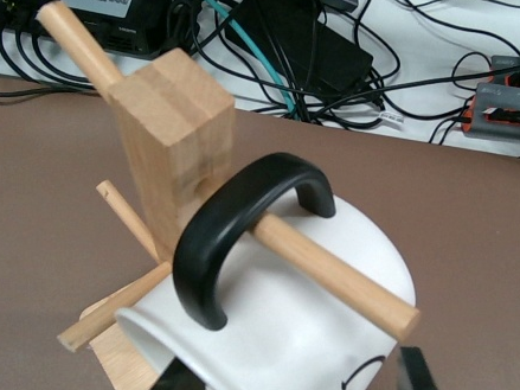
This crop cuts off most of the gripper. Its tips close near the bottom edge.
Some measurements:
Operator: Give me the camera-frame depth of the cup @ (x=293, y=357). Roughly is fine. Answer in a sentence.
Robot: The scene depth at the cup @ (x=293, y=357) is 14 centimeters.
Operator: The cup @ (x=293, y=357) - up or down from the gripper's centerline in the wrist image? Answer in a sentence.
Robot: For pointing at the cup @ (x=293, y=357), the required shift in the wrist image is up.
